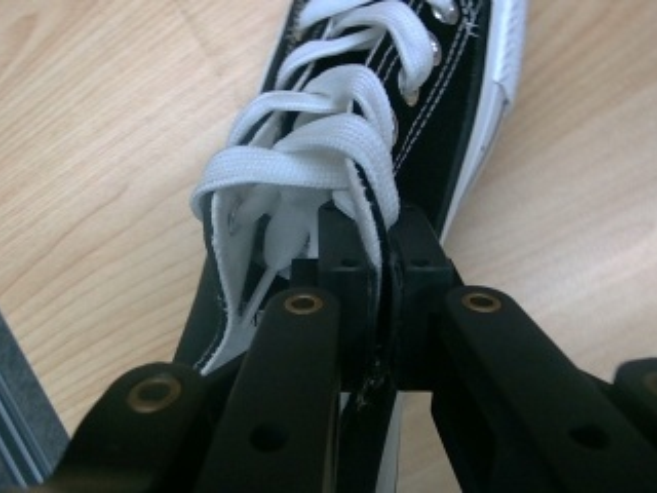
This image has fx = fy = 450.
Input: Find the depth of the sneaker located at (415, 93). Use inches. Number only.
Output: 5.3
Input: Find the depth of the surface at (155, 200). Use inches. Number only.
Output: 8.1
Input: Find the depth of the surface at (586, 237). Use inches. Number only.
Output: 7.0
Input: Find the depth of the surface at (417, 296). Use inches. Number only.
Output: 3.4
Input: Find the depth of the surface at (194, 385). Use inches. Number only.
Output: 2.4
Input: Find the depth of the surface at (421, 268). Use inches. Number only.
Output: 3.4
